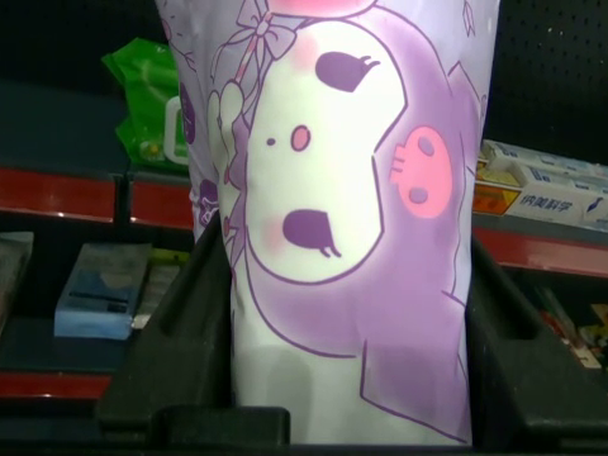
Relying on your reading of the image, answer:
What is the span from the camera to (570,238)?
509 millimetres

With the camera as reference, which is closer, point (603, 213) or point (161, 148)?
point (161, 148)

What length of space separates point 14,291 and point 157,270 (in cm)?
23.3

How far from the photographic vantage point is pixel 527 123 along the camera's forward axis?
0.768 meters

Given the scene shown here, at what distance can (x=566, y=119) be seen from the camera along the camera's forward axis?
2.538ft

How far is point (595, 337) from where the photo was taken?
99.9 centimetres

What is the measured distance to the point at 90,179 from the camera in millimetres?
376

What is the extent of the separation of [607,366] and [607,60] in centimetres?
66.6

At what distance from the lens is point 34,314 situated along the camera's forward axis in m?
0.700

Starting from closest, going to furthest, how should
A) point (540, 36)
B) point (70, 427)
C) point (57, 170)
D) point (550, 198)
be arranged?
point (57, 170) → point (550, 198) → point (540, 36) → point (70, 427)

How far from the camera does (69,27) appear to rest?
55.1 centimetres

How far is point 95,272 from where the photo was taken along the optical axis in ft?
2.410

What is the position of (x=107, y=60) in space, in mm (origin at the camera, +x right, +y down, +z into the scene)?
(-169, -143, 351)

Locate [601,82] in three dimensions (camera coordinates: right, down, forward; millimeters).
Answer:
(515, -252, 729)

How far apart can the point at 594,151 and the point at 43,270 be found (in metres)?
1.081

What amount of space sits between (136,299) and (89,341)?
9.8 cm

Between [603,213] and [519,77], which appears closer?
[603,213]

